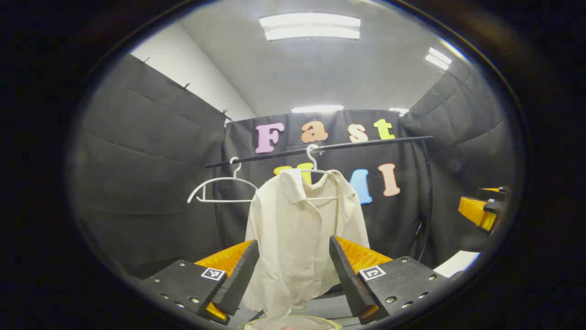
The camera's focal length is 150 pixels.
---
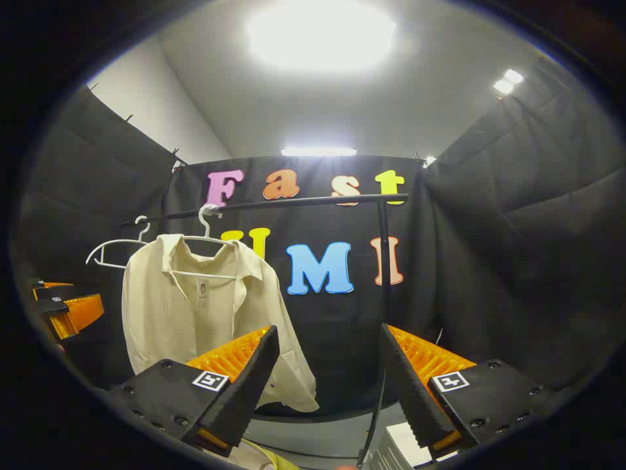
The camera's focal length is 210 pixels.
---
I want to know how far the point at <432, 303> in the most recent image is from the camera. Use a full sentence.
Looking through the camera, the point at <432, 303> in the most recent image is about 0.95 m away.

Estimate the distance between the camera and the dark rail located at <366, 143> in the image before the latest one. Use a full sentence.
The distance from the camera to the dark rail located at <366, 143> in the image before the latest one is 0.45 m.

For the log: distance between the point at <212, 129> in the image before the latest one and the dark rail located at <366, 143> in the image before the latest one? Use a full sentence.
The vector from the point at <212, 129> in the image before the latest one to the dark rail located at <366, 143> in the image before the latest one has a length of 1.30 m.

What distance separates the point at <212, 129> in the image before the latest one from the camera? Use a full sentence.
Looking through the camera, the point at <212, 129> in the image before the latest one is about 1.20 m away.

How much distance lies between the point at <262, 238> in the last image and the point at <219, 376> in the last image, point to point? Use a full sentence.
The distance of the point at <262, 238> in the last image from the point at <219, 376> in the last image is about 1.10 m.

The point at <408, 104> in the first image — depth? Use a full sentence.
Judging by eye, the point at <408, 104> in the first image is 2.07 m from the camera.

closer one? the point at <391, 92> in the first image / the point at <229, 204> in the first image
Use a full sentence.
In the comparison between the point at <391, 92> in the first image and the point at <229, 204> in the first image, the closer to the camera is the point at <229, 204> in the first image.

